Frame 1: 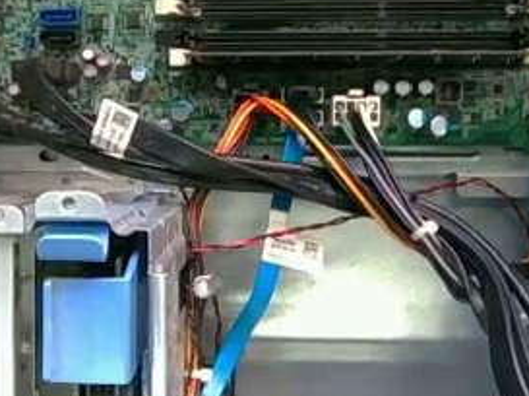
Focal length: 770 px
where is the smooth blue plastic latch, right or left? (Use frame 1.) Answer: Left
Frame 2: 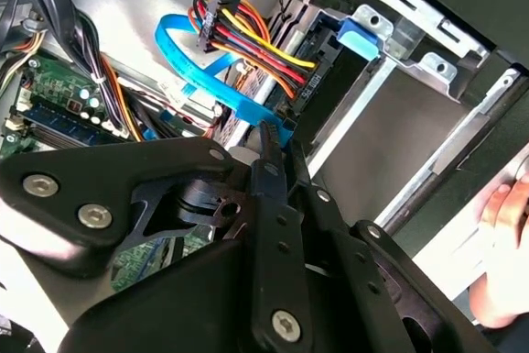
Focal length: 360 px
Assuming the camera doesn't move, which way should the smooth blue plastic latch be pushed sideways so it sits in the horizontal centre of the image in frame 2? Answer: Left
